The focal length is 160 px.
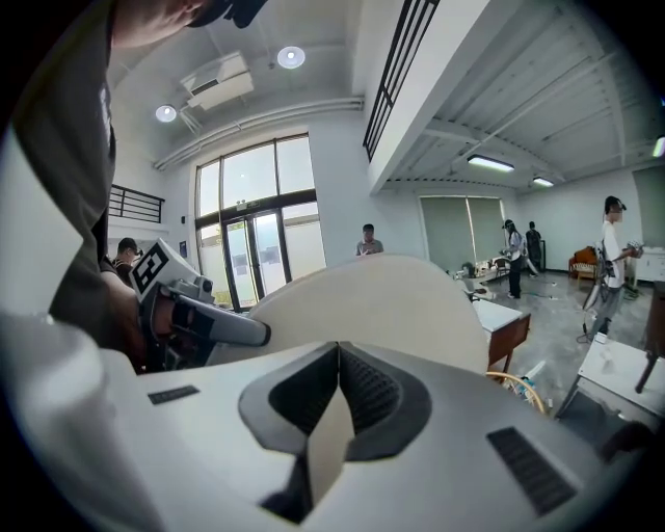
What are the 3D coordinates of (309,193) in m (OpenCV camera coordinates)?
(-0.662, -1.722, 3.547)

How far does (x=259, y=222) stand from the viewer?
3.63 meters

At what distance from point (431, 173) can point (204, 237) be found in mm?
6033

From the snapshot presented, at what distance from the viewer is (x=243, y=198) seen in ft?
11.68

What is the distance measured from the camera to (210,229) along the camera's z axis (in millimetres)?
3611

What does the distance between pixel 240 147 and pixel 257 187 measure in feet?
5.09

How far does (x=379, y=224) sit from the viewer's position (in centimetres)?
339.9

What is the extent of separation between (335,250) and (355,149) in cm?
255.5

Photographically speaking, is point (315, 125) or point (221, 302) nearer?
point (315, 125)

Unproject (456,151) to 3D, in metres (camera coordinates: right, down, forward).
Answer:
(2.106, -2.016, 2.000)

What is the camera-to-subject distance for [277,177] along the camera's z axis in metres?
3.53

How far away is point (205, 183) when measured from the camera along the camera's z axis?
3544mm

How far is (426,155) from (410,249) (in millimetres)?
1996

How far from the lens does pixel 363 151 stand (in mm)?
3300

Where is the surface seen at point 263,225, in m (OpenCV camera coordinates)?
(-1.820, -0.986, 3.641)

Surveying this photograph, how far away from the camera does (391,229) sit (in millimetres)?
3406

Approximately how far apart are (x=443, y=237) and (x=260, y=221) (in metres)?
4.67

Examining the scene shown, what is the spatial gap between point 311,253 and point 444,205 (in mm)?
3709

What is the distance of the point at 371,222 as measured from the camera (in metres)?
3.40
